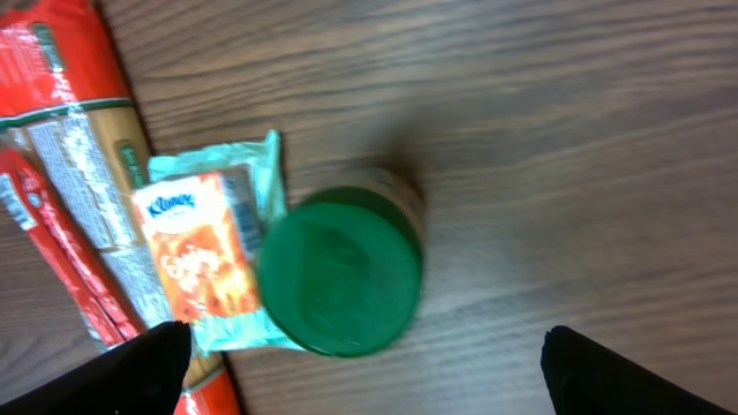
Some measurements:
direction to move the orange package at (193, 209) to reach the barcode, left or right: left
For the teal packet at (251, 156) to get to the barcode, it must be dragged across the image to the left.
